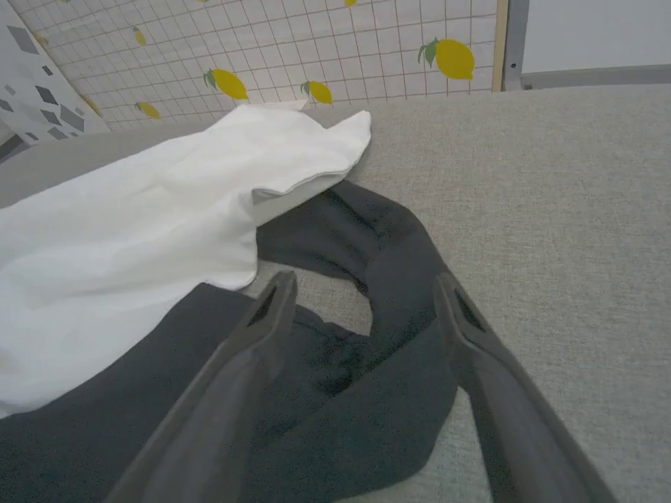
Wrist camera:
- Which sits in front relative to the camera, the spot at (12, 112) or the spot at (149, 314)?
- The spot at (149, 314).
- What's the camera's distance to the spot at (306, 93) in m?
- Approximately 0.86 m.
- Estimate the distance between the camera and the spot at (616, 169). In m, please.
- Approximately 0.22 m.
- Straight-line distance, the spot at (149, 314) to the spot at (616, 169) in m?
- Approximately 0.32 m.
